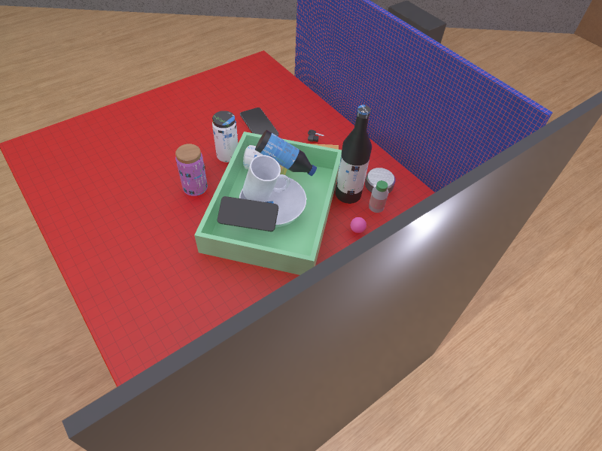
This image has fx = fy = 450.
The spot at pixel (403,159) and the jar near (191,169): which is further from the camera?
The spot at pixel (403,159).
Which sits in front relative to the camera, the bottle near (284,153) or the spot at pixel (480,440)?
The bottle near (284,153).
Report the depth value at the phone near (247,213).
About 1.2 metres.
